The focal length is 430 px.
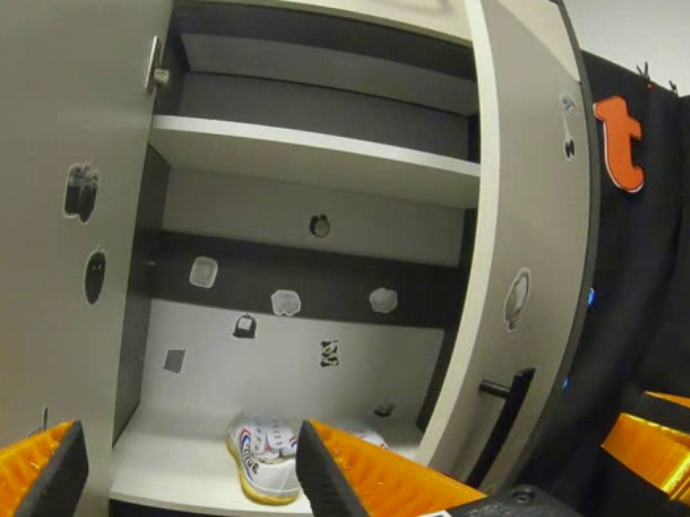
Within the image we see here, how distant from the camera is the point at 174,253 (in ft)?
1.987

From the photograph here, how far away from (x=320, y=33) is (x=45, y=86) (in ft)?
1.215

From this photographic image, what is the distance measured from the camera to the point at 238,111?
605 millimetres

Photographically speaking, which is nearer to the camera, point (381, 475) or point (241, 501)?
point (381, 475)

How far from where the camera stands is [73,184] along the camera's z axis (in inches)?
6.97

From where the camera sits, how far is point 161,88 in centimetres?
33.8

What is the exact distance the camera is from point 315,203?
0.645 meters

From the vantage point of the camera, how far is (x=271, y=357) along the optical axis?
2.119ft

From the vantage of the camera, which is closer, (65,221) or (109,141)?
(65,221)

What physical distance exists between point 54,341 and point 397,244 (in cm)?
55.8

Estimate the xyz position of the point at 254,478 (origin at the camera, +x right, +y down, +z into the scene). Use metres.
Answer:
(-0.077, 0.276, 0.403)

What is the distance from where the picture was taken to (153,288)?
600 mm

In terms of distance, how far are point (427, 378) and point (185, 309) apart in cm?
43.3

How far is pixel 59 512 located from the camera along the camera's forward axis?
3.25 inches

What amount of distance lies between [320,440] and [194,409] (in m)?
0.574

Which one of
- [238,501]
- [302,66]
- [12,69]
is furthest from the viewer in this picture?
[302,66]

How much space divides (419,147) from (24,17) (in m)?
0.622

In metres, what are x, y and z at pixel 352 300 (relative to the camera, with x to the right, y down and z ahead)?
(0.013, 0.075, 0.667)

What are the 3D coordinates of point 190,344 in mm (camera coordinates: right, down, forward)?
(-236, 157, 618)

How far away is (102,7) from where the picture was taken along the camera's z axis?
16.4 centimetres

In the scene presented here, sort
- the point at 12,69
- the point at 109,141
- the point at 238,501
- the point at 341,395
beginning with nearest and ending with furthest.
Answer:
1. the point at 12,69
2. the point at 109,141
3. the point at 238,501
4. the point at 341,395

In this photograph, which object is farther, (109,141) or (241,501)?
(241,501)

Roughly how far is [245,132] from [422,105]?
397 mm
